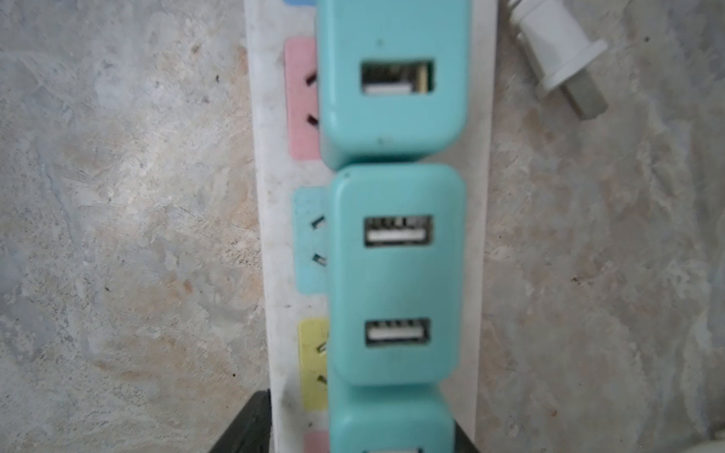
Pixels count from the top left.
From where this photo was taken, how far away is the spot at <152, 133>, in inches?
4.8
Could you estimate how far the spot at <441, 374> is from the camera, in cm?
6.2
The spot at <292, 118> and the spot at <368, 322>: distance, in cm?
6.6
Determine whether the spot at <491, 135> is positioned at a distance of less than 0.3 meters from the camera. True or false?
True
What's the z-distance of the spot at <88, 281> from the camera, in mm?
125
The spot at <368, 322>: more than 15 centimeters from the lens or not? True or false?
False
